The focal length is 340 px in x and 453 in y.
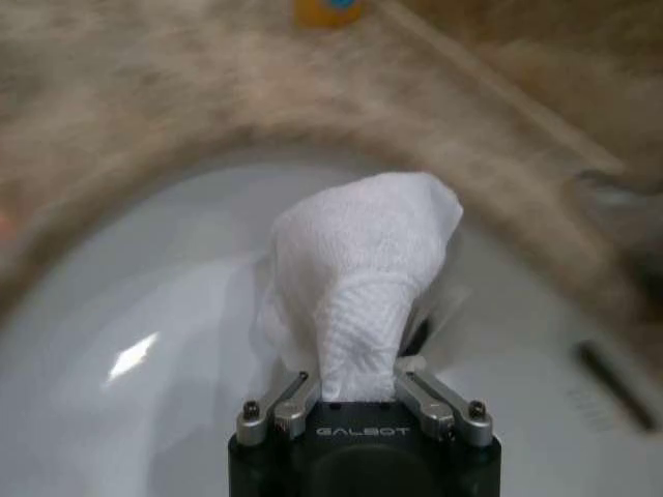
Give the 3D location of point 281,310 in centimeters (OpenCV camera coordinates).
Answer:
(-3.3, 2.6, 20.0)

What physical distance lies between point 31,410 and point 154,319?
0.188 ft

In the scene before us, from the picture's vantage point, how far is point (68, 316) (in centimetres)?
16.5

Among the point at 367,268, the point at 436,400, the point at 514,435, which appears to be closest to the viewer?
the point at 436,400

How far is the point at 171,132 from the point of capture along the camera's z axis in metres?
0.223

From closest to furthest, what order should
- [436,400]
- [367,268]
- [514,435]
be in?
[436,400], [367,268], [514,435]

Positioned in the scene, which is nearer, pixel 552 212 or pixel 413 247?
pixel 413 247

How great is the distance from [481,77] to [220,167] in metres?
0.254

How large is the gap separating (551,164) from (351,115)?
0.513ft

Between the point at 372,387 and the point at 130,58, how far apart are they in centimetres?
26.4

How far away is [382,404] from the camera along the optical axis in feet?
0.467

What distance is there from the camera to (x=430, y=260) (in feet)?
0.599

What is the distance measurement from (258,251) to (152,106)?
0.105 meters

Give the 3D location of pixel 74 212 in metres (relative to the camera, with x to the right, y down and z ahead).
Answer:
(-0.146, -0.016, 0.185)

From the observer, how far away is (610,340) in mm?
188

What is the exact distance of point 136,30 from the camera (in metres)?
0.290

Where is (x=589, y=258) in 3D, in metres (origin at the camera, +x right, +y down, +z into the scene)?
(0.158, 0.003, 0.208)

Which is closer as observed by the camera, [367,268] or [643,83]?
[367,268]

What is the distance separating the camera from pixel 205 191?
0.226 metres

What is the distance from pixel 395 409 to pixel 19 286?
0.183 meters

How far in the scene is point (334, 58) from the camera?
311 mm

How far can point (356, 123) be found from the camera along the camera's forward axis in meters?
0.255

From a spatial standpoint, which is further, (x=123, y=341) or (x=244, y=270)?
(x=244, y=270)
